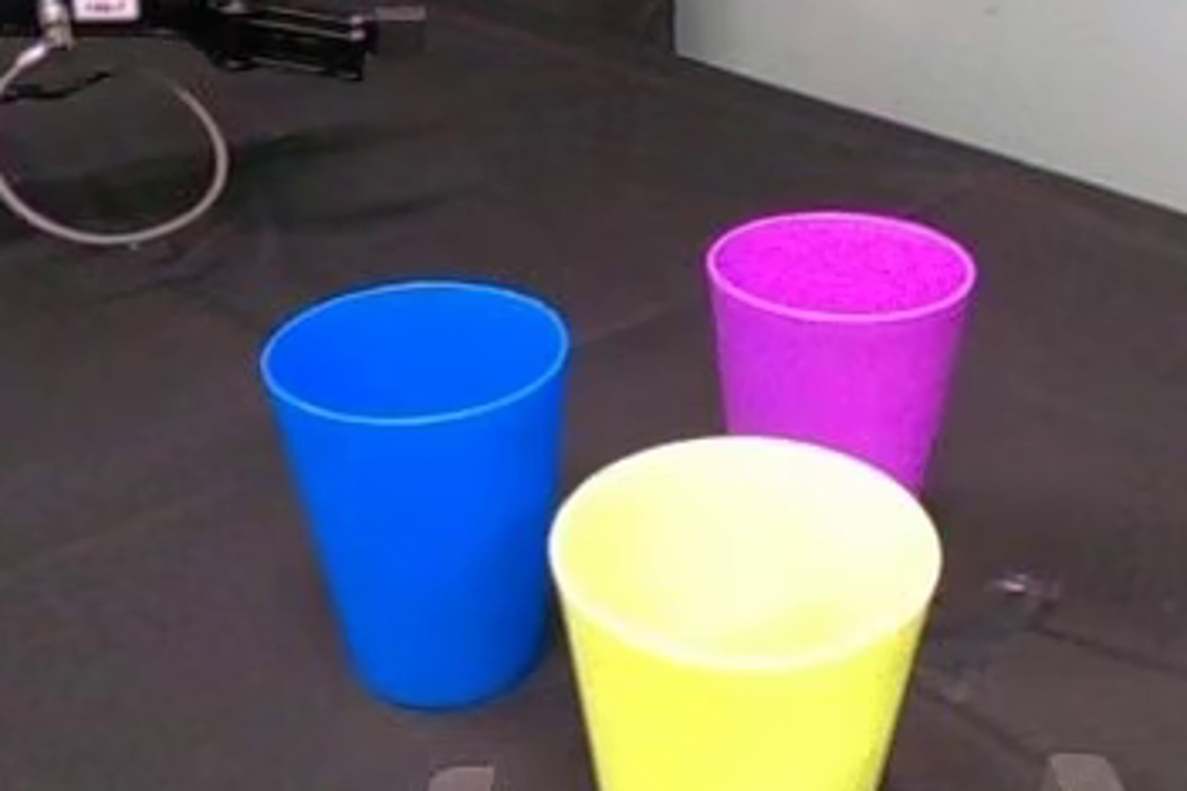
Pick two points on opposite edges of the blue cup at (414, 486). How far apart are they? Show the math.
Physical size ≈ 9.6 cm
Endpoints: (414, 282), (414, 708)
Apparent size = 708 − 282 = 426 px
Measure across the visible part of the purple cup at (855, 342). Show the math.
Physical size ≈ 5.9 cm
Endpoints: (713, 307), (955, 367)
Apparent size = √((955 − 713)² + (367 − 307)²) = 249 px
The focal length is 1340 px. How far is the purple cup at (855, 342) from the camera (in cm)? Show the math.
Depth = focal length × physical size / apparent size = 1340 × 5.9 / 249 = 31.8 cm
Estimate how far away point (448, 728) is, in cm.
29.5
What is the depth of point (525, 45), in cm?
79.5
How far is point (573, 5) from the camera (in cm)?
101.6
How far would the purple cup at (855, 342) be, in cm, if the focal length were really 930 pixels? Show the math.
Depth = focal length × physical size / apparent size = 930 × 5.9 / 249 = 22.0 cm
